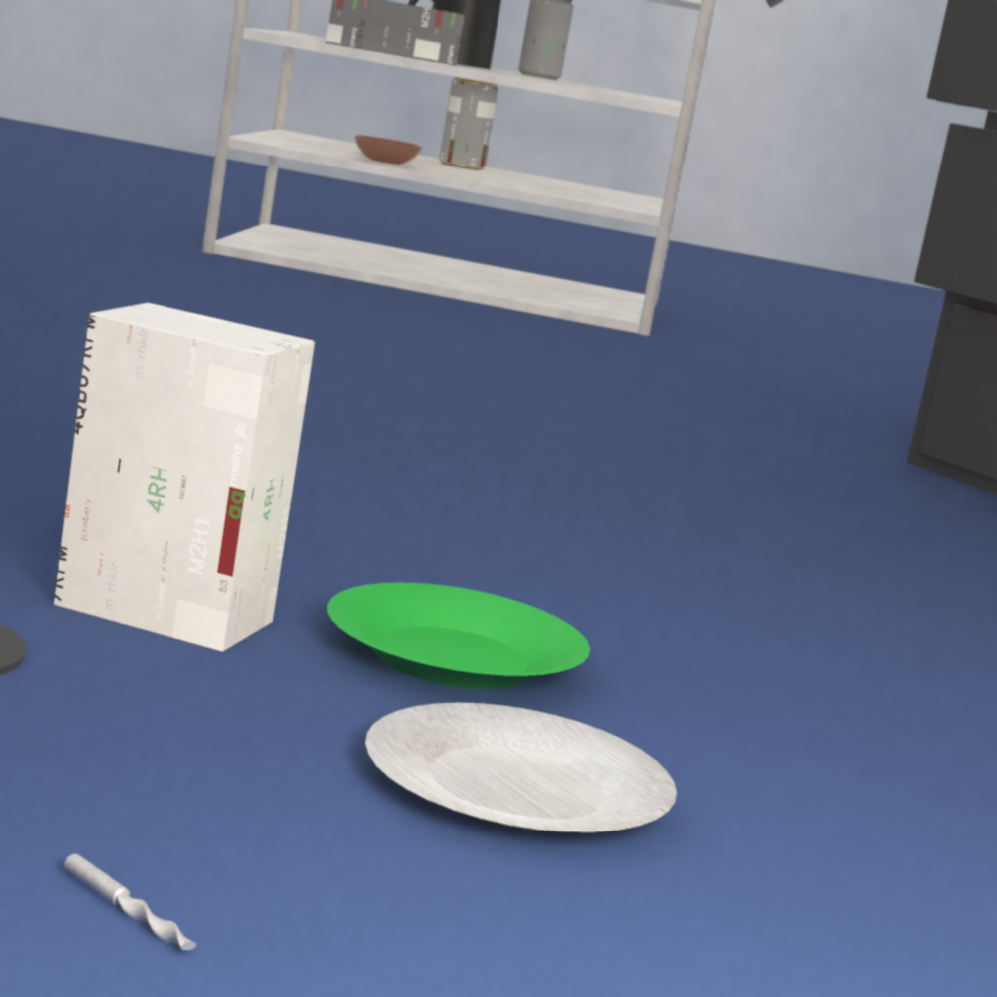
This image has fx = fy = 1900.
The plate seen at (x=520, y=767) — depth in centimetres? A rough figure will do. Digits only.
93
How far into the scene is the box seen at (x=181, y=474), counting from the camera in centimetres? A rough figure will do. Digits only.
102
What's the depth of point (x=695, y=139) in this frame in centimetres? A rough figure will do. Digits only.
375
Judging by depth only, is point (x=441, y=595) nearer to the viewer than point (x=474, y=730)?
no
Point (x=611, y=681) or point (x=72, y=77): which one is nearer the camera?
point (x=611, y=681)
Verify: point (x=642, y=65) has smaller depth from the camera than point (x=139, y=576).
no
